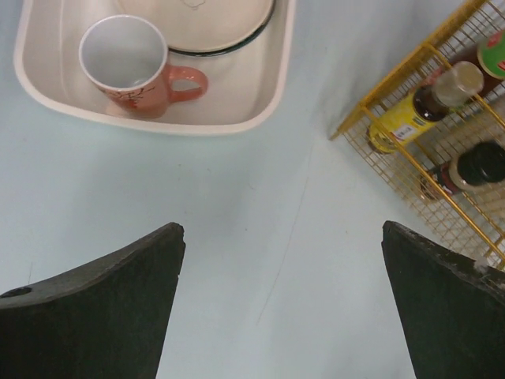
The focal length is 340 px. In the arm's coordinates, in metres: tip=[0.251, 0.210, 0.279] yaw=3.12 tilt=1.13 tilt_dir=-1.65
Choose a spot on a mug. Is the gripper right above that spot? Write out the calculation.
Mug: at (126, 66)
Going straight down, the gripper lands at: (260, 257)
Error right in the picture ≈ -0.159 m
Error up in the picture ≈ 0.211 m
Picture right, in the arm's axes = (cos(yaw), sin(yaw)) = (cos(3.12), sin(3.12)) = (-1.000, 0.022)
Picture up, in the arm's axes = (-sin(yaw), cos(yaw)) = (-0.022, -1.000)
Move = error right * picture right + error up * picture up = -0.159 * (-1.000, 0.022) + 0.211 * (-0.022, -1.000) = (0.154, -0.214) m
Target = tip + move = (0.251, 0.210) + (0.154, -0.214) = (0.405, -0.004) m
Length of the move = sqrt(0.154^2 + (-0.214)^2) = 0.264 m
Lined up (within 0.02 m)? 0.264 >= 0.02, so no
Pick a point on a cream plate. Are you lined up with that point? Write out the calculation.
Cream plate: at (203, 25)
Going straight down, the gripper lands at: (260, 257)
Error right in the picture ≈ -0.082 m
Error up in the picture ≈ 0.302 m
Picture right, in the arm's axes = (cos(yaw), sin(yaw)) = (cos(3.12), sin(3.12)) = (-1.000, 0.022)
Picture up, in the arm's axes = (-sin(yaw), cos(yaw)) = (-0.022, -1.000)
Move = error right * picture right + error up * picture up = -0.082 * (-1.000, 0.022) + 0.302 * (-0.022, -1.000) = (0.075, -0.304) m
Target = tip + move = (0.251, 0.210) + (0.075, -0.304) = (0.326, -0.094) m
Length of the move = sqrt(0.075^2 + (-0.304)^2) = 0.313 m
Lined up (within 0.02 m)? 0.313 >= 0.02, so no
